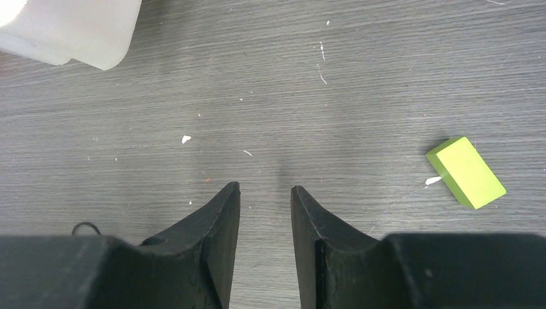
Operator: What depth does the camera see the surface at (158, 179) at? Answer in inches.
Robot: The surface at (158, 179) sits about 11.1 in away.
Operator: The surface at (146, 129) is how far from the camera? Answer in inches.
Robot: Approximately 11.1 in.
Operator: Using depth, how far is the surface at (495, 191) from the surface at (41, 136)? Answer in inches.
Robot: About 17.2 in.
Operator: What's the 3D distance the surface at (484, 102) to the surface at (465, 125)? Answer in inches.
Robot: Around 0.9 in.
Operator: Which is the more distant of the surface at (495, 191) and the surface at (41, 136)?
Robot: The surface at (41, 136).
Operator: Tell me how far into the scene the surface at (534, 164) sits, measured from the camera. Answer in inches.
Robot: Estimated at 8.5 in.
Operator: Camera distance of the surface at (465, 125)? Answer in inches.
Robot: It's 8.8 in away.
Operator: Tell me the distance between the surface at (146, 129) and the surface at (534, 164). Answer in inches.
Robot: ~13.4 in
